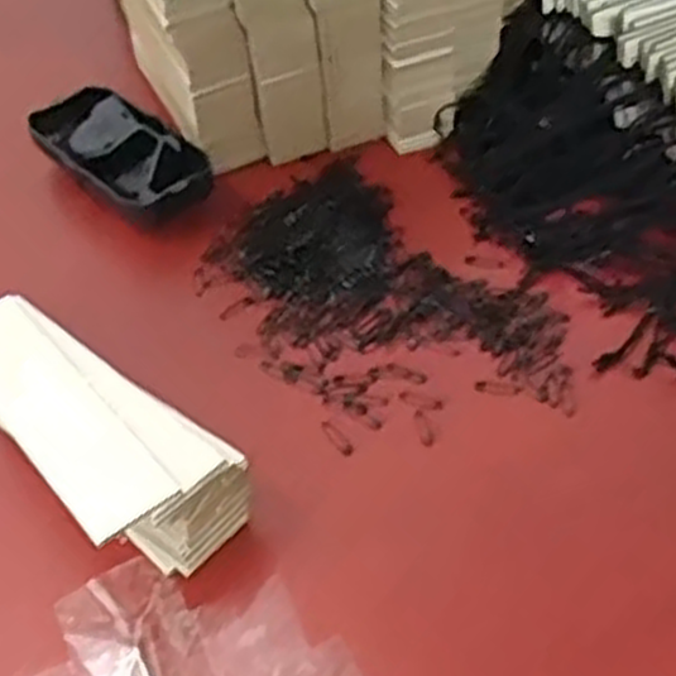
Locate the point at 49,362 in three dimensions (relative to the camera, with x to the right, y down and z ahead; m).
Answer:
(-0.107, 0.009, 0.373)

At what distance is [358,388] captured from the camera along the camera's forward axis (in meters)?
0.42

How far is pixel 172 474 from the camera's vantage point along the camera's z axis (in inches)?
13.16

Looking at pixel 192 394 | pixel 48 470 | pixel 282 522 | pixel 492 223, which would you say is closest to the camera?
pixel 48 470

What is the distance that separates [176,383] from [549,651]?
0.19m

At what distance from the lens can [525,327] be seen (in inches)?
17.16

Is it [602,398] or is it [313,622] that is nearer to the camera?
[313,622]

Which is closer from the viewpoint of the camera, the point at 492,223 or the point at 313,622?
the point at 313,622

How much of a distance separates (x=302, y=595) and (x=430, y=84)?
284mm

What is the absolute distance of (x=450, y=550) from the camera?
14.52 inches

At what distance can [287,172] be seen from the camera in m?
0.53

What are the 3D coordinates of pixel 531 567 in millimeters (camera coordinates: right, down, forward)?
(72, 85, 366)

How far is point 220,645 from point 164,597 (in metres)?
0.03

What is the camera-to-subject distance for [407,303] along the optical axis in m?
0.45

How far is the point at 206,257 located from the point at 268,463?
12.8 cm

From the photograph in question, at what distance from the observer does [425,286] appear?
46.0cm

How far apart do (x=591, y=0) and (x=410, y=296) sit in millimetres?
195

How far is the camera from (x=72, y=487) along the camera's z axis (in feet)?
1.10

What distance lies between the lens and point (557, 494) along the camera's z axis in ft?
1.26

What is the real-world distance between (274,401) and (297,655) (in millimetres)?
115

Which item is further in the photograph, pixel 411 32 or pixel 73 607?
pixel 411 32

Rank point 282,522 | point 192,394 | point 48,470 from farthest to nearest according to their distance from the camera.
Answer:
point 192,394
point 282,522
point 48,470

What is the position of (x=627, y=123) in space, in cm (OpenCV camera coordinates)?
(14.6, -10.8, 50.2)
